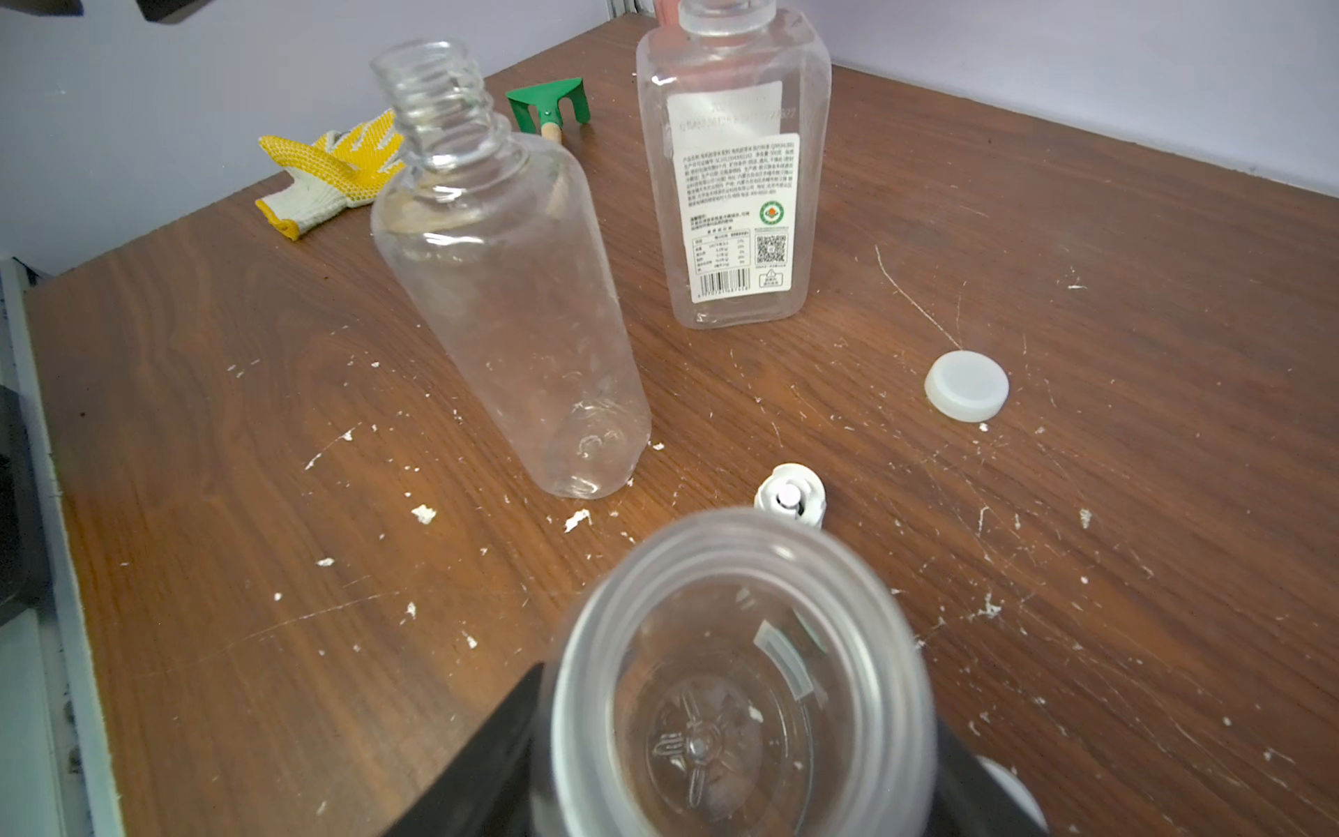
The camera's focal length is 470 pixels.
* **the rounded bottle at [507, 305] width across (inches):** 3
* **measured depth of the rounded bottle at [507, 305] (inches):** 6
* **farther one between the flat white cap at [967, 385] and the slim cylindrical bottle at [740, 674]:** flat white cap
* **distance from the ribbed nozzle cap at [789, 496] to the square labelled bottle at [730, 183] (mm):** 149
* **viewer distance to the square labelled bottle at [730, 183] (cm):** 24
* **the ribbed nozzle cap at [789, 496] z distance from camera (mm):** 219
